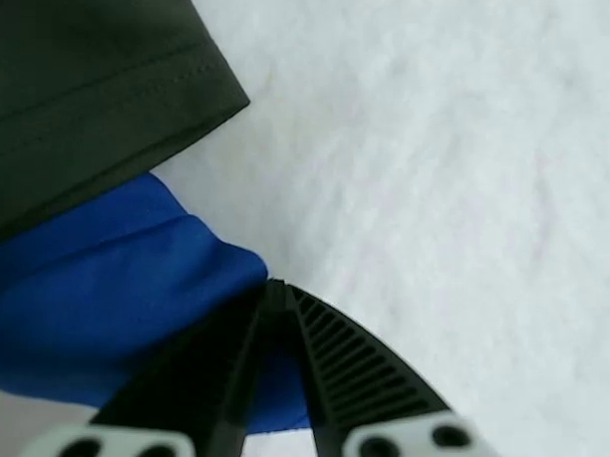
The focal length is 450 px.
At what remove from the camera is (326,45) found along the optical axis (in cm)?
11.7

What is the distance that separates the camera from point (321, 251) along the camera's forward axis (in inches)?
5.03

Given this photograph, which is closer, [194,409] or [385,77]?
[194,409]

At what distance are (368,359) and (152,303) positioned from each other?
2.03 inches

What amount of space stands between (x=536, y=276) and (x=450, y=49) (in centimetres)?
6.7

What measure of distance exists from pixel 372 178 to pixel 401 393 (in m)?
0.058

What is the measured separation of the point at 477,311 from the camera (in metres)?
0.131

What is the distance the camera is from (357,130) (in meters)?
0.121

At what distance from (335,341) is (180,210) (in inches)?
1.97

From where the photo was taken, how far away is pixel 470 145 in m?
0.122

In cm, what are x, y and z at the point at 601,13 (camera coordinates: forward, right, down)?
(11.6, 7.6, -5.5)

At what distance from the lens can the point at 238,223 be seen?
12.6 cm

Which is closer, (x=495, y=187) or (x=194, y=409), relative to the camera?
(x=194, y=409)

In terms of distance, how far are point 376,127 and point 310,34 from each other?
2.9 centimetres

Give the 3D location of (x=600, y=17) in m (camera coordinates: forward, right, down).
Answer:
(0.116, 0.076, -0.054)

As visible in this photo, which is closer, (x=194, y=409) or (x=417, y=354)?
(x=194, y=409)

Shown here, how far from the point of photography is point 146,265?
0.107 m

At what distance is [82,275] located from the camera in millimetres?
102

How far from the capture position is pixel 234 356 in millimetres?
97

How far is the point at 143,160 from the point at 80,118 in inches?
0.63

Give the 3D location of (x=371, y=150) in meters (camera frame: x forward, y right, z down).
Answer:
(0.122, 0.018, -0.021)
